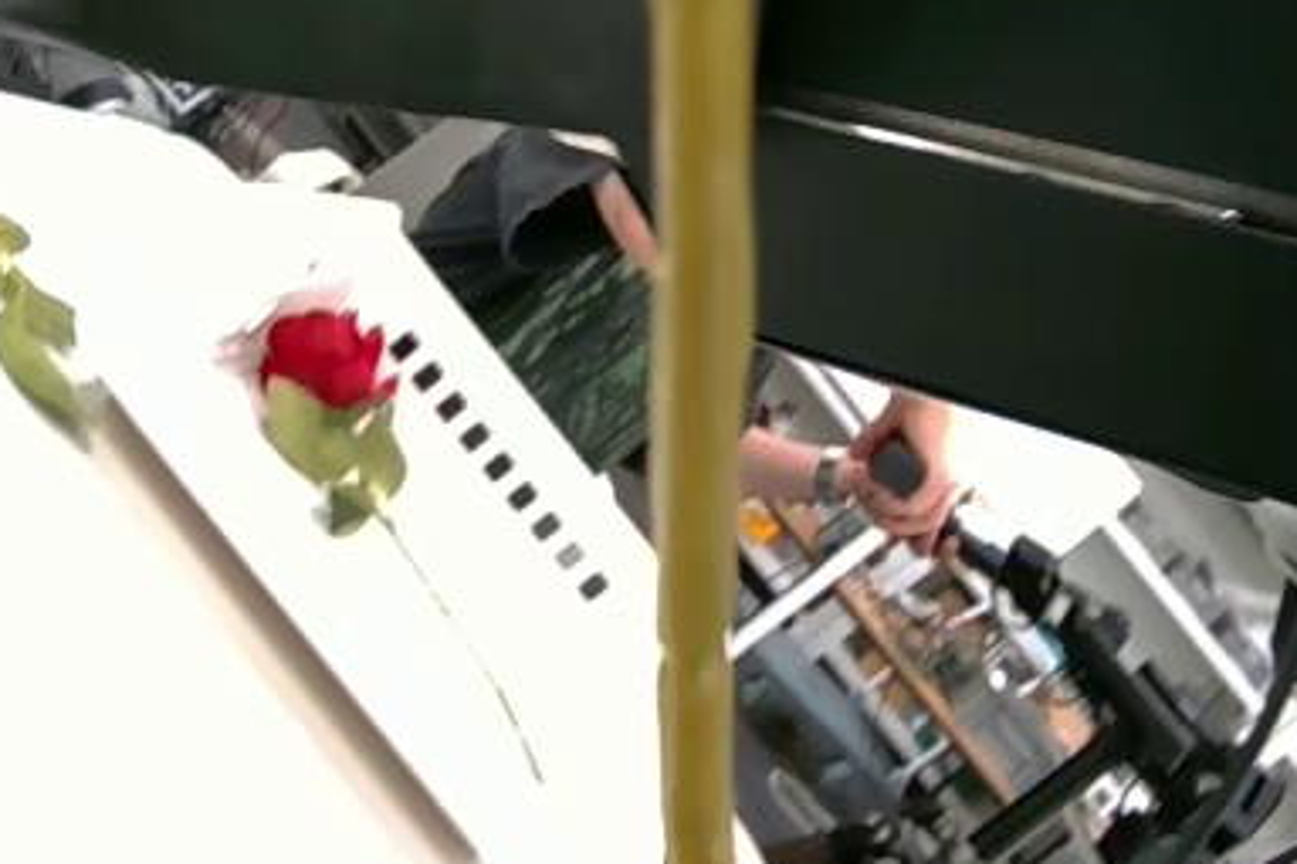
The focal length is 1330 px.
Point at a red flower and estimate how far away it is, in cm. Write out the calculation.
Pixel: (340, 364)
Edges: (262, 360), (377, 360)
Apparent size = 377 − 262 = 115 px
True size ≈ 6.6 cm
Depth = focal length × true size / apparent size = 1330 × 6.6 / 115 = 76.3 cm
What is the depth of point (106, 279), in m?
0.734
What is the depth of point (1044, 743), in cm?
311.7
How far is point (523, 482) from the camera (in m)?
0.862
